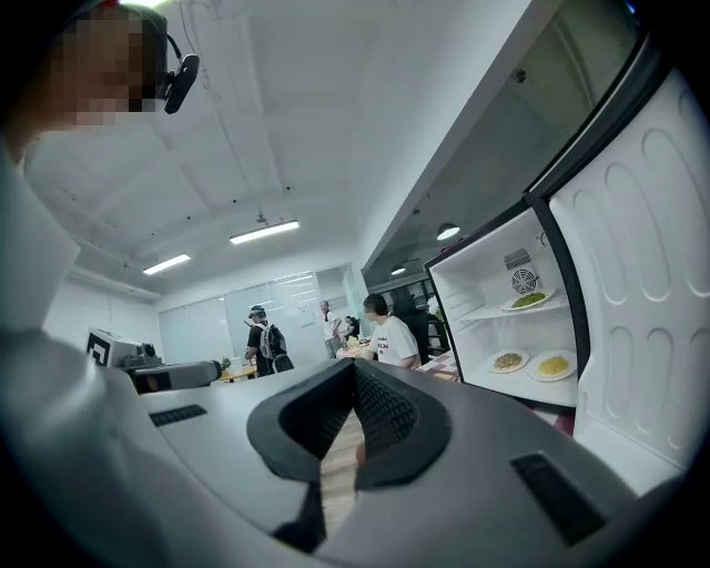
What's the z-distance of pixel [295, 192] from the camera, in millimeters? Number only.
3022
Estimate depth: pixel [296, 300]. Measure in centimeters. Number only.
358.8
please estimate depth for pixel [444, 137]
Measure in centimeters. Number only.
99.0
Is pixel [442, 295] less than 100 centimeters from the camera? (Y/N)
Y.
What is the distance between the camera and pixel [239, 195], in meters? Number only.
2.568
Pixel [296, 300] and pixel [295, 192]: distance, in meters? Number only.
2.262
